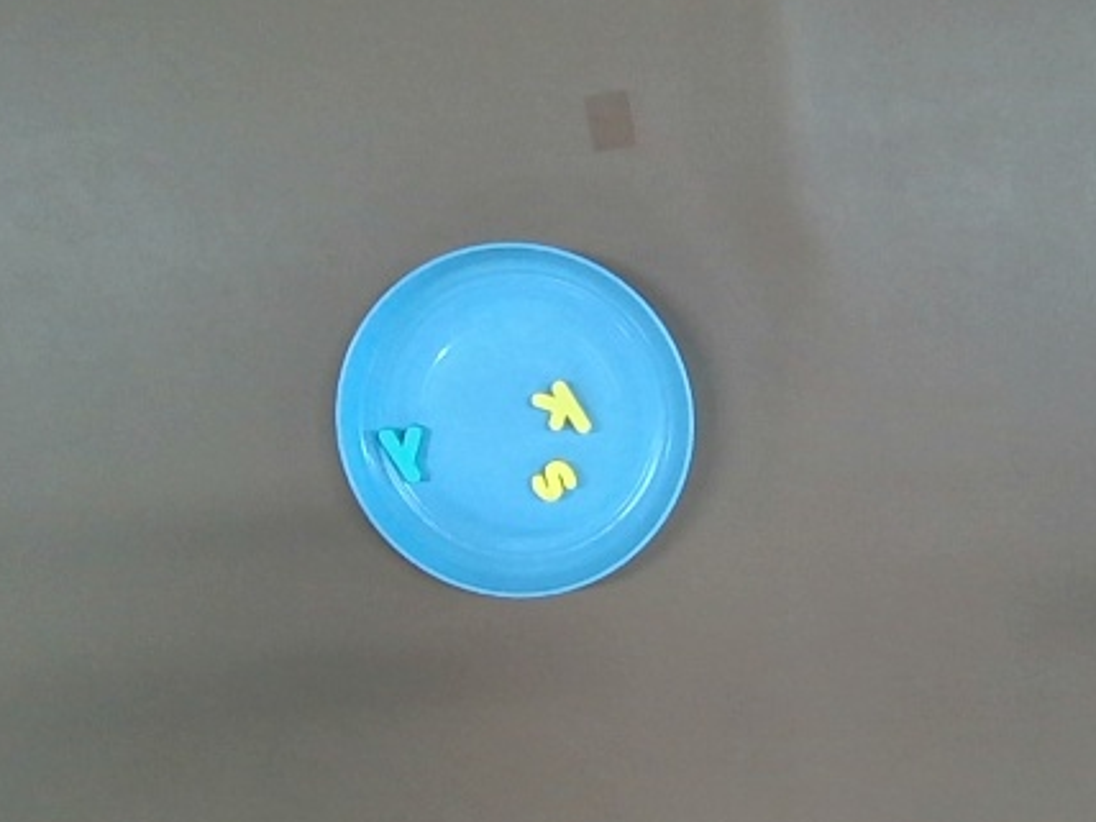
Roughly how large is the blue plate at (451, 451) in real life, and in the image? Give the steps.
Actual span: about 19.8 cm
Edges: (336, 419), (692, 419)
Span in pixels = 692 - 336 = 356 px
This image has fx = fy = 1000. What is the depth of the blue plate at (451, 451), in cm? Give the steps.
Distance from the camera = focal length * actual span / span in pixels = 1000 * 19.8 / 356 = 55.6 cm
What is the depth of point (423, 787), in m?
0.616
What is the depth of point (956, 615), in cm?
60.3
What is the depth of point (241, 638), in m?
0.595
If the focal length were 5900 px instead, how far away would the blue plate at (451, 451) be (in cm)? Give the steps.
Distance from the camera = focal length * actual span / span in pixels = 5900 * 19.8 / 356 = 328.1 cm
